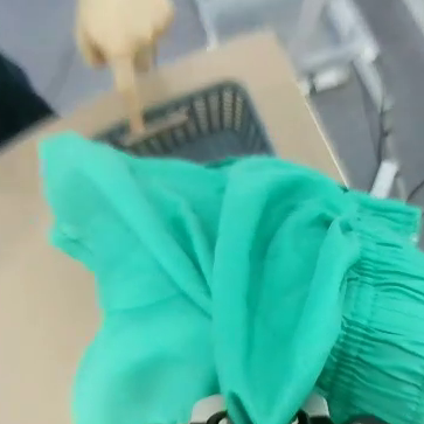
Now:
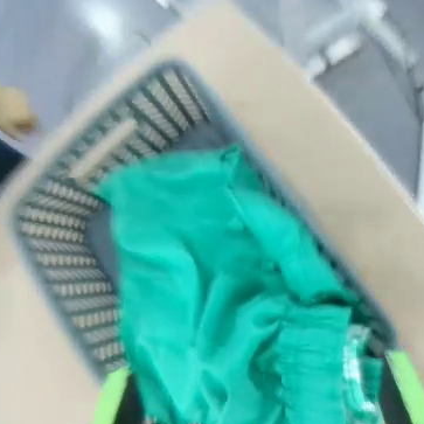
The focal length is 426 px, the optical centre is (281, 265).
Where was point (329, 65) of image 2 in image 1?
[314, 91]
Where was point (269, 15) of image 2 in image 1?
[273, 29]
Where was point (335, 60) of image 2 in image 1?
[321, 87]
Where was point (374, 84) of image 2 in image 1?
[348, 117]
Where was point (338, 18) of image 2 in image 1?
[335, 51]
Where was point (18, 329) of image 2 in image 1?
[23, 255]
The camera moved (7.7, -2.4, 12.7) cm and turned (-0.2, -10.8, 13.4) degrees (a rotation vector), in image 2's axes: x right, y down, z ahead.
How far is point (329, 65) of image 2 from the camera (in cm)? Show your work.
Same point in image 1: (314, 91)
Lens distortion: too large to triangulate
Estimated depth ~ 131.4 cm
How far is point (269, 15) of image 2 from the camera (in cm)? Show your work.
Same point in image 1: (273, 29)
Lens distortion: too large to triangulate
Estimated depth ~ 132.9 cm
